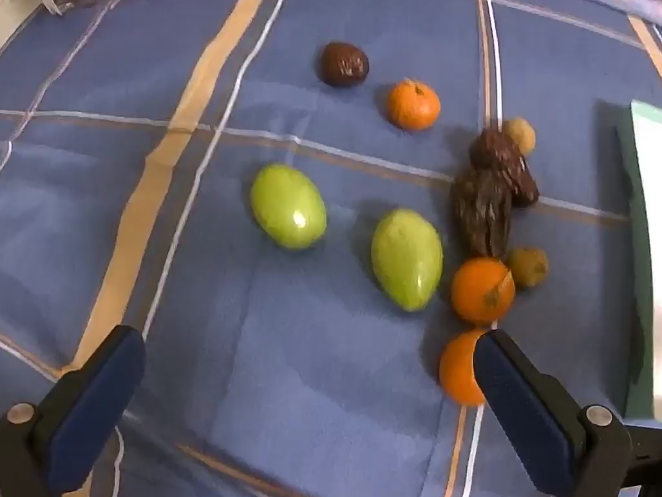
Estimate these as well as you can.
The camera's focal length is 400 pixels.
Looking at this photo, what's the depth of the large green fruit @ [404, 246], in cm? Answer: 19.4 centimeters from the camera.
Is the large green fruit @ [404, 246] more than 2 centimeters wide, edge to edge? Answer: Yes.
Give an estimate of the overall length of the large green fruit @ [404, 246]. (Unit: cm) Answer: Looks like 5.2 centimeters.
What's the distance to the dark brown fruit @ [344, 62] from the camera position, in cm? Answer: Maybe 27.0 centimeters.
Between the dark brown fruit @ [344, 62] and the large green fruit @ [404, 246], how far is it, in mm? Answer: Roughly 147 millimeters.
